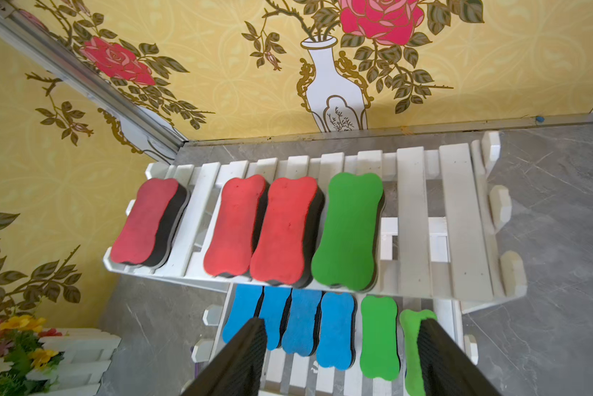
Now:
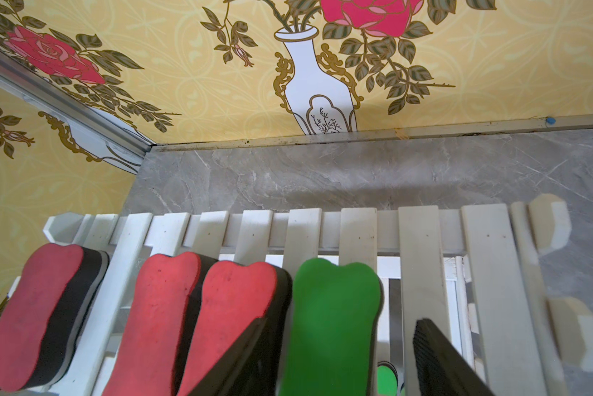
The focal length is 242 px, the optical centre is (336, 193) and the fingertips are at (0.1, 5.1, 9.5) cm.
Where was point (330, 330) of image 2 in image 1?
[351, 211]
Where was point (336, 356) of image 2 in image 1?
[356, 224]
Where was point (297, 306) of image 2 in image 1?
[329, 205]
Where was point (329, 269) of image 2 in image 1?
[350, 178]
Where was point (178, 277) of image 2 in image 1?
[250, 189]
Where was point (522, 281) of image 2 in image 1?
[475, 186]
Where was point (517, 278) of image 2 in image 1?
[472, 185]
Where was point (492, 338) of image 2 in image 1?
[453, 218]
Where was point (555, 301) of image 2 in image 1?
[492, 193]
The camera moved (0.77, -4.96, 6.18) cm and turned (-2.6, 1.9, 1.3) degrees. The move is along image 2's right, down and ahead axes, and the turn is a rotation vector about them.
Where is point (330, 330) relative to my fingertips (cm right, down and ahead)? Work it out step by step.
Match in image 1: (351, 211)
Lens distortion: small
Corrected for the turn = (351, 211) rotated by (2.6, -1.9, -1.3) degrees = (343, 200)
Parallax in y = 200 - 330 = -130 px
Pixels from centre = 200 - 193 = 7 px
Depth = (focal length * move down - pixels from centre * move ahead) / parallax = (242 * (-4.96) - 7 * 6.18) / (-130) = (-1200.32 - 43.26) / (-130) = -1243.58 / (-130) = 9.6 cm
Right of the camera: about -0.2 cm
Down from the camera: about 5.0 cm
Offset = (right, down, depth) - fingertips = (-0.2, 5.0, 9.6) - (0.1, 5.1, 9.5) = (-0.3, -0.1, 0.1) cm
Between the fingers? yes
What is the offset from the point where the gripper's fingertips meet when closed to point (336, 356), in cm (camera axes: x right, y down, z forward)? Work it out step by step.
Match in image 1: (356, 224)
Lens distortion: small
Corrected for the turn = (356, 224) rotated by (2.6, -1.9, -1.3) degrees = (348, 212)
Parallax in y = 212 - 356 = -144 px
Pixels from centre = 212 - 193 = 19 px
Depth = (focal length * move down - pixels from centre * move ahead) / parallax = (242 * (-4.96) - 19 * 6.18) / (-144) = (-1200.32 - 117.42) / (-144) = -1317.74 / (-144) = 9.2 cm
Right of the camera: about 0.0 cm
Down from the camera: about 5.8 cm
Offset = (right, down, depth) - fingertips = (0.0, 5.8, 9.2) - (0.1, 5.1, 9.5) = (-0.1, 0.7, -0.3) cm
Between the fingers? yes
